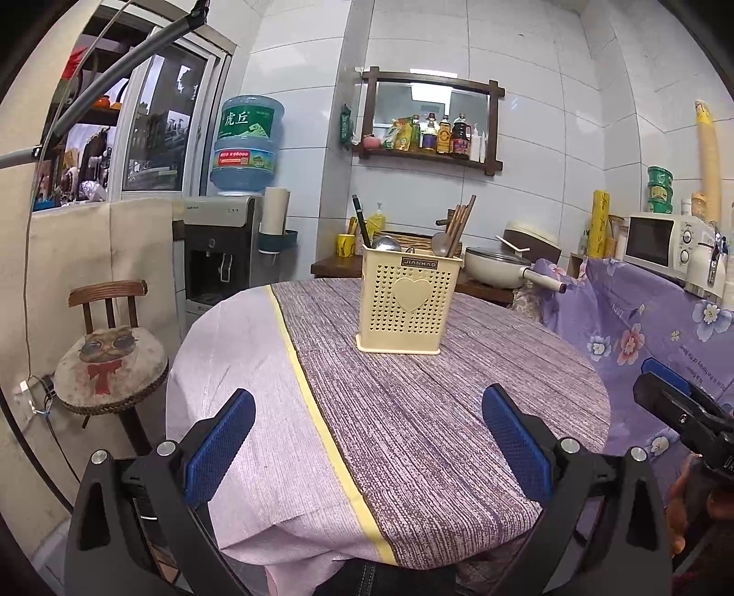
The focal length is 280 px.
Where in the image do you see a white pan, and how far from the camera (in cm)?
[500,268], 94.9 cm

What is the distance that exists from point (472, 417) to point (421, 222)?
1258 millimetres

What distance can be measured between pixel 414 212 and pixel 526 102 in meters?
0.981

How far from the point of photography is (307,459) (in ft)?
0.701

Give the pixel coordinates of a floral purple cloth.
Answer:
(642,330)

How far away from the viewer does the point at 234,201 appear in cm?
82.5

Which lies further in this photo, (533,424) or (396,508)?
(396,508)

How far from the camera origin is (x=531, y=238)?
1.086 metres

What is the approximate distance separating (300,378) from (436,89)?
62.37 inches

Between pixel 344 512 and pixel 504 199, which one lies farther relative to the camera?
pixel 504 199

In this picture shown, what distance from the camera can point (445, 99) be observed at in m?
1.168

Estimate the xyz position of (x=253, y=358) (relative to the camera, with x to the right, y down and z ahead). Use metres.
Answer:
(-0.158, 0.070, 0.360)

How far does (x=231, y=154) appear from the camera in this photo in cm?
81.9

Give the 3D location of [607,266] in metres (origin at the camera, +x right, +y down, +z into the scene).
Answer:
(1.080, -0.189, 0.916)

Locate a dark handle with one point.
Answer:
(361, 222)

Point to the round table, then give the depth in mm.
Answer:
(459,413), 296 mm

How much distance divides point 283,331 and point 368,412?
230 millimetres

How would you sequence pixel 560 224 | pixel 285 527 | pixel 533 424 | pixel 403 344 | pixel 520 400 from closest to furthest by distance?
1. pixel 533 424
2. pixel 285 527
3. pixel 520 400
4. pixel 403 344
5. pixel 560 224

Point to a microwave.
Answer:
(661, 240)

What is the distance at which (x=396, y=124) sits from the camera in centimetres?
120.6

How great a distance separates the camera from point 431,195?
4.434 feet

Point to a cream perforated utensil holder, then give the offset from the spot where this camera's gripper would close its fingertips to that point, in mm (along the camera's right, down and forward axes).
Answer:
(406, 305), offset (56, -39, 274)

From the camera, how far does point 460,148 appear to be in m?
1.145
